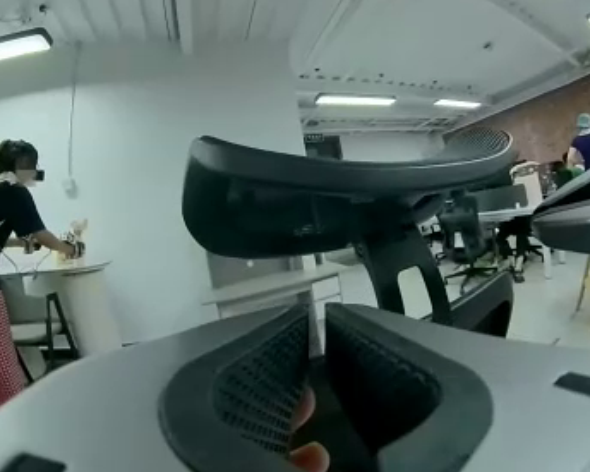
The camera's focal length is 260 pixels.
> Measure how much further back pixel (397, 81) is relative to pixel (481, 24). Measure in m. A rough figure will do. Answer in JSON.
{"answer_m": 1.4}
> In three-dimensional space, how far apart are pixel (556, 181) and pixel (481, 24), in m? A rough figure will do. Answer in JSON.
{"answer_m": 2.0}
> Which of pixel (421, 4) and pixel (453, 237) is at the greater distance from the camera? Answer in JSON.
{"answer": "pixel (453, 237)"}
> What's the camera depth reading for pixel (259, 78), in m? A rough figure will do. Answer in JSON.
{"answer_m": 2.1}
> Find the distance between pixel (127, 59) and the camera. Measure in m. A rough figure will do. Answer in JSON.
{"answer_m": 1.7}
> Can you tell how far pixel (556, 181) is from the camera, in m? A rough figure will do. Answer in JSON.
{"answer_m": 2.0}
> dist pixel (397, 81) to pixel (127, 59), in m? A rough figure will do. Answer in JSON.
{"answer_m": 3.5}
